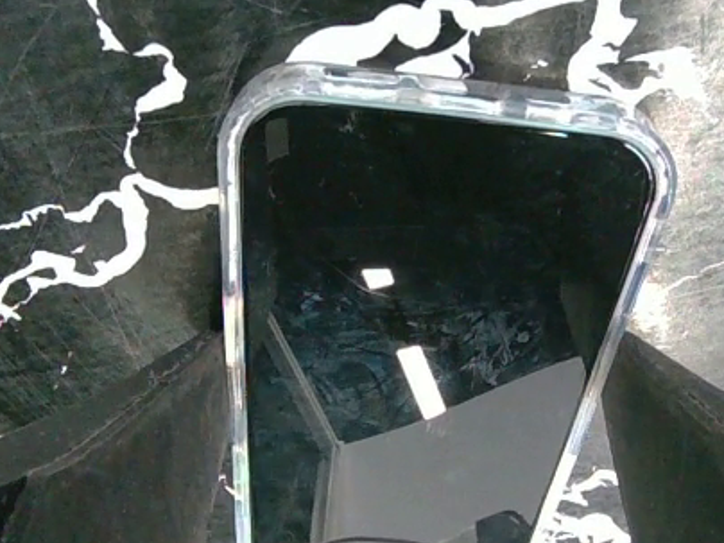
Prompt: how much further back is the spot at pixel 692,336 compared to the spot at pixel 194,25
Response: Looks like 2.9 cm.

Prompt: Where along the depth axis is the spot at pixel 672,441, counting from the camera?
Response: Depth: 9.8 cm.

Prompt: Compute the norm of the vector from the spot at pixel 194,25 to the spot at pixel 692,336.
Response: It's about 11.4 cm.

